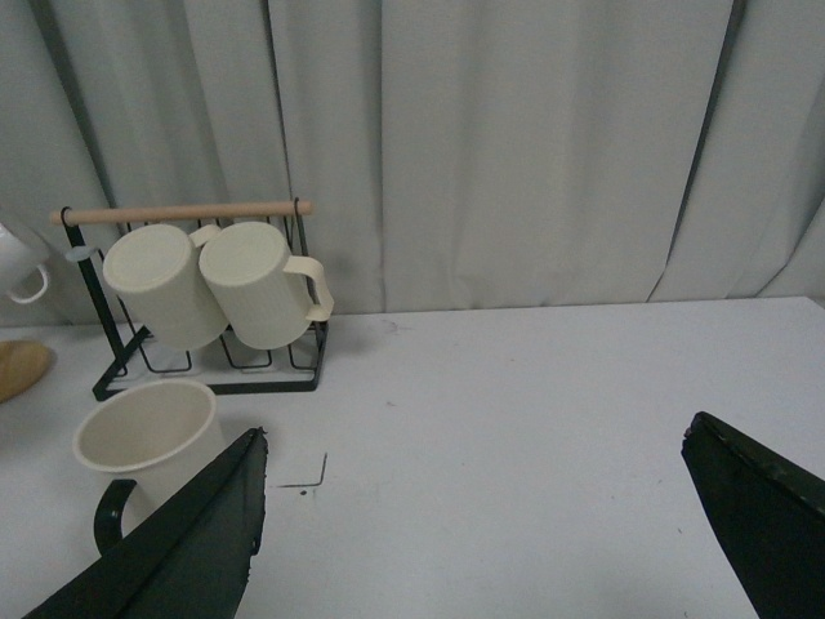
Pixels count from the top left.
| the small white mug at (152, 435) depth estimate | 411 millimetres. |
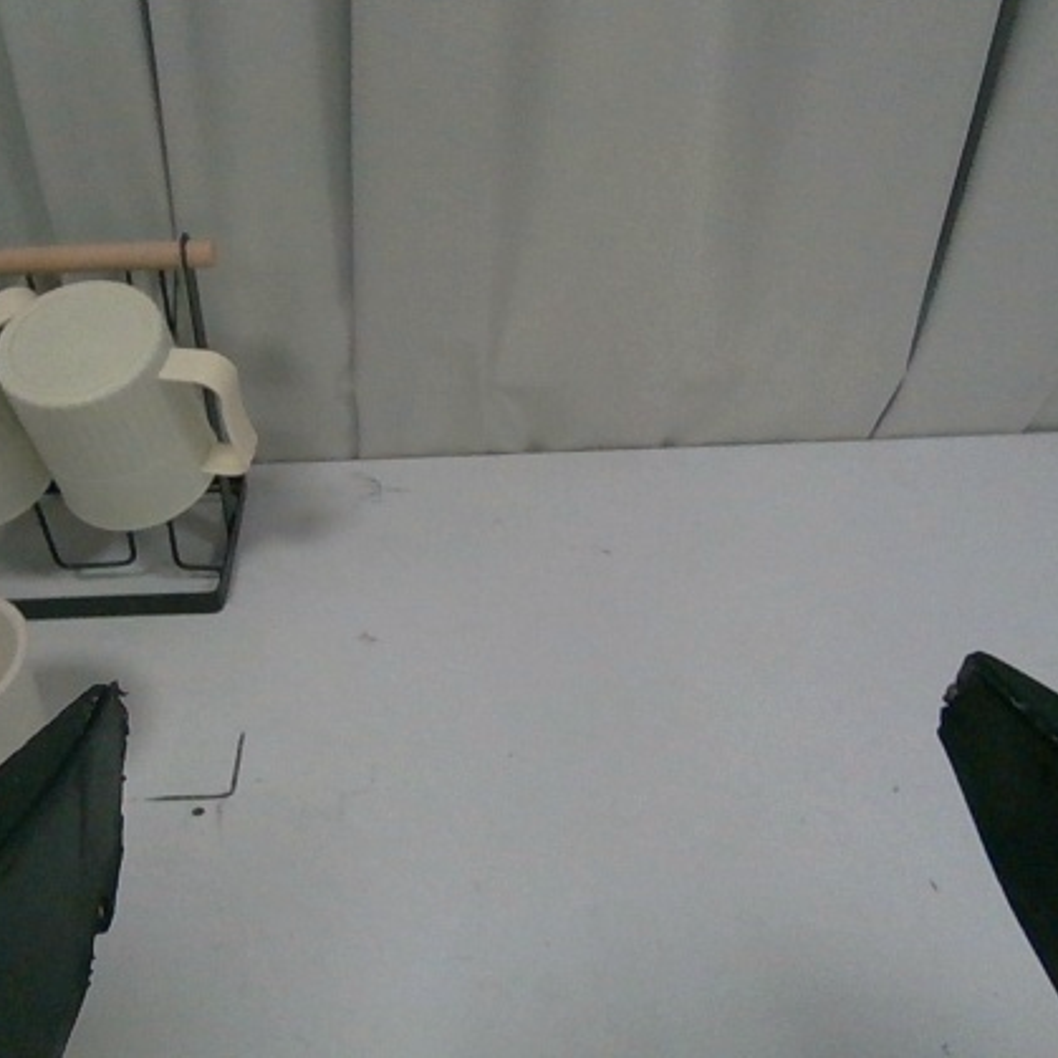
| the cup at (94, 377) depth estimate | 427 millimetres. |
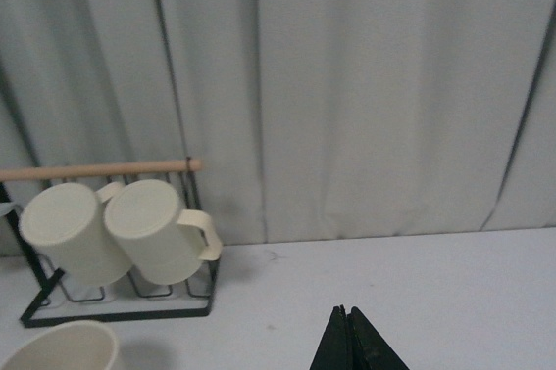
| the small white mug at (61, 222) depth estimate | 377 millimetres. |
